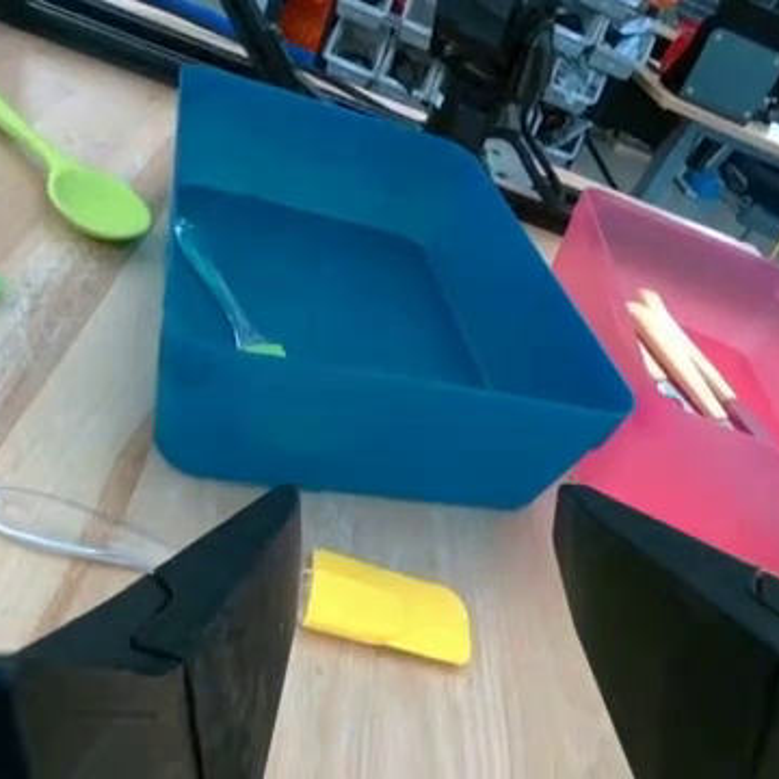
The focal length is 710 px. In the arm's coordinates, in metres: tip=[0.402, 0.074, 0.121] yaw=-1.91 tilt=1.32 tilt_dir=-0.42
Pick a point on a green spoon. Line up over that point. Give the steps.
Green spoon: pixel (57, 165)
Where the gripper would land: below the image
Offset right in the image ≈ -0.150 m
Offset up in the image ≈ 0.285 m
Image right, in the arm's axes = (cos(yaw), sin(yaw)) = (cos(-1.91), sin(-1.91)) = (-0.333, -0.943)
Image up, in the arm's axes = (-sin(yaw), cos(yaw)) = (0.943, -0.333)
Move = offset right * image right + offset up * image up = -0.150 * (-0.333, -0.943) + 0.285 * (0.943, -0.333) = (0.319, 0.047) m
New position = tip + move = (0.402, 0.074) + (0.319, 0.047) = (0.721, 0.121) m
Length of the move = sqrt(0.319^2 + 0.047^2) = 0.322 m
Lined up already (within 0.02 m)? 0.322 >= 0.02, so no
